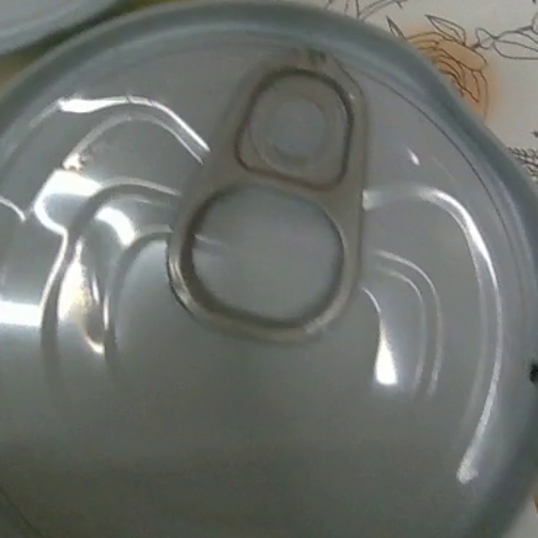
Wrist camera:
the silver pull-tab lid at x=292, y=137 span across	0.023 meters
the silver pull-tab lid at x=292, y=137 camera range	0.077 meters
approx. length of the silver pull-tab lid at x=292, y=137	0.036 meters
